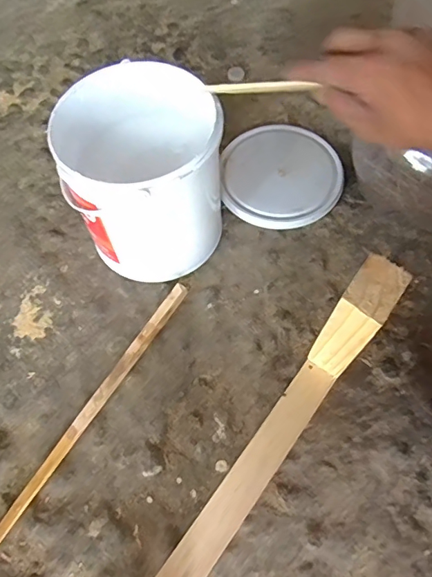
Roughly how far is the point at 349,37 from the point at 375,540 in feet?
1.522

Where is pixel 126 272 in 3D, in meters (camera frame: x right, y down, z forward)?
(-0.115, -0.020, 0.619)

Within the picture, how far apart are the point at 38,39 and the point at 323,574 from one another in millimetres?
900

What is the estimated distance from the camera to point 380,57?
334mm

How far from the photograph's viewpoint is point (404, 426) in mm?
534

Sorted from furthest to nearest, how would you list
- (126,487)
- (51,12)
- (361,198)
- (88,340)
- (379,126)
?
(51,12), (361,198), (88,340), (126,487), (379,126)

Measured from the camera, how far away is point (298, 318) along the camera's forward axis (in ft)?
1.953

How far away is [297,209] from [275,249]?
6.6 cm

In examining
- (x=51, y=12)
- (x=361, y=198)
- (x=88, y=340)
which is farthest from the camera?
(x=51, y=12)

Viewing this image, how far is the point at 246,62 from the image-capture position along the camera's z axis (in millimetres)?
795

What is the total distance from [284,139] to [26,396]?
48.9 centimetres

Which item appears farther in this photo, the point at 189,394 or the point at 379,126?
the point at 189,394

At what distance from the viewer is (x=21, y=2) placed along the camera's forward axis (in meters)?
0.868

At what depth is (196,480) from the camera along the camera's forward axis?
20.71 inches

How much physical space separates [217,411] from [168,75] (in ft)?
1.237

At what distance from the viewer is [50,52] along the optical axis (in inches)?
32.34

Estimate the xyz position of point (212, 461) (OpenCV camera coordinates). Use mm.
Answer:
(-4, 189, 533)

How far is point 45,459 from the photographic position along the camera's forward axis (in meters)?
0.535

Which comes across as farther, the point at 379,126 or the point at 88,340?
the point at 88,340

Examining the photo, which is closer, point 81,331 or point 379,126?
point 379,126

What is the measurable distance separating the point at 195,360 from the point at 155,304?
9.1cm

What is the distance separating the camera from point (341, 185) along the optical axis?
2.197 feet

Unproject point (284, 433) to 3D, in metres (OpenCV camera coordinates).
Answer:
(0.070, 0.149, 0.501)
